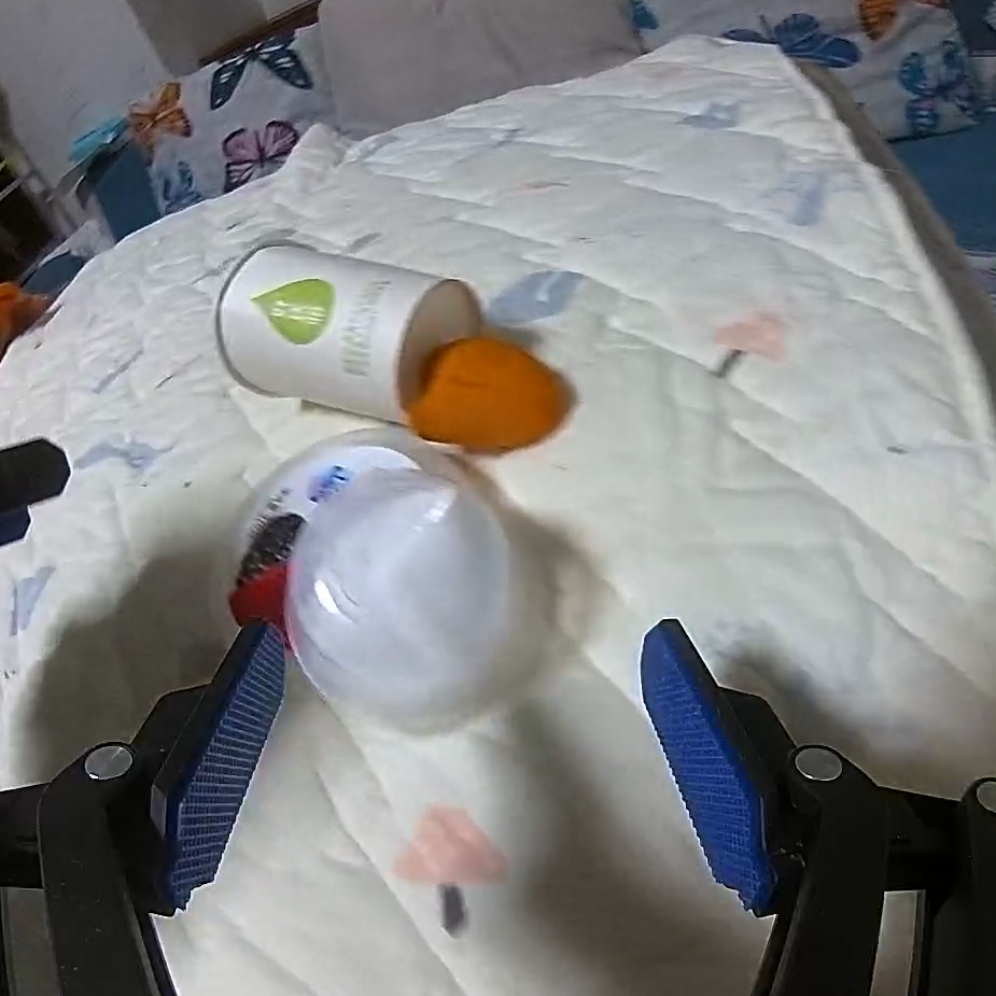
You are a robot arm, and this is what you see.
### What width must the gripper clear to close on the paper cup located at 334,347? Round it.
approximately 5 centimeters

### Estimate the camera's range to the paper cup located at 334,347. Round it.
approximately 22 centimeters

